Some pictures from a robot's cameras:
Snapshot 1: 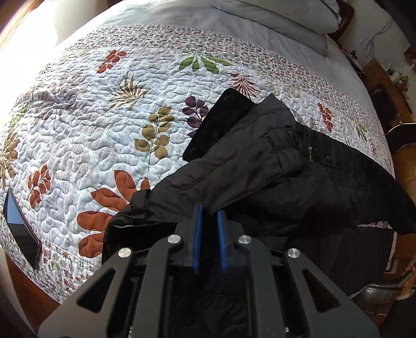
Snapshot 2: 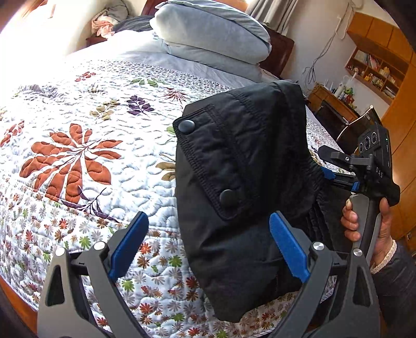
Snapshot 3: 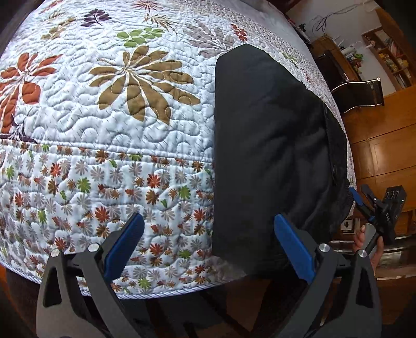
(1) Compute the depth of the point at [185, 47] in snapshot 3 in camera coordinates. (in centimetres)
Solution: 21.0 centimetres
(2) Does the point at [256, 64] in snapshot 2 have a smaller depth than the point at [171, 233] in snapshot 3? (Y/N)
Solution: N
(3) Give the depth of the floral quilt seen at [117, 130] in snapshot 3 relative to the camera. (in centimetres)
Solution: 13.1 centimetres
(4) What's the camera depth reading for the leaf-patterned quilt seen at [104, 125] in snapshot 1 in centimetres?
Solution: 25.2 centimetres
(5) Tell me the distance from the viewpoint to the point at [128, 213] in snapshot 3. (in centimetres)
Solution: 12.7 centimetres
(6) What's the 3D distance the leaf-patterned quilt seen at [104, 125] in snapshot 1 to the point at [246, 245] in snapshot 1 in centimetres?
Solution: 31.2 centimetres
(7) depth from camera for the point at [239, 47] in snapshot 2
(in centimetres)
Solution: 67.7 centimetres
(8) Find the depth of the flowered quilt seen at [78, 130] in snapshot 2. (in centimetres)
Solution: 19.8 centimetres
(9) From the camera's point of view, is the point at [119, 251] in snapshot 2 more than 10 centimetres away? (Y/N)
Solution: N
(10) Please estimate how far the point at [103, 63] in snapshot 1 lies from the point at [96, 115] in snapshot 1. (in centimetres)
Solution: 20.4 centimetres
